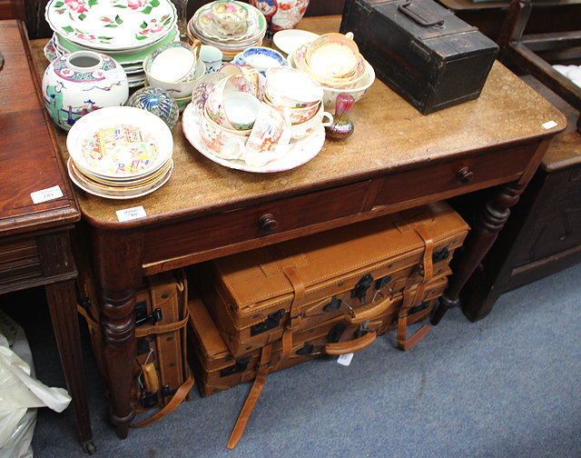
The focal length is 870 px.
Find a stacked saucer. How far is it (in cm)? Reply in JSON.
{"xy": [120, 153], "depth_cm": 155.9}
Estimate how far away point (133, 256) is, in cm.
157.8
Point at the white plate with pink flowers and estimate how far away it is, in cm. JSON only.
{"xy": [278, 164], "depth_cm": 162.4}
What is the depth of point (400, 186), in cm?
180.5
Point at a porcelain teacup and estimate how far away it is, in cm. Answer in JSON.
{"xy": [267, 137], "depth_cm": 160.7}
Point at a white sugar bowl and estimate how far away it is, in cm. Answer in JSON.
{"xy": [83, 85], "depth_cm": 157.1}
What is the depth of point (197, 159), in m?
1.646
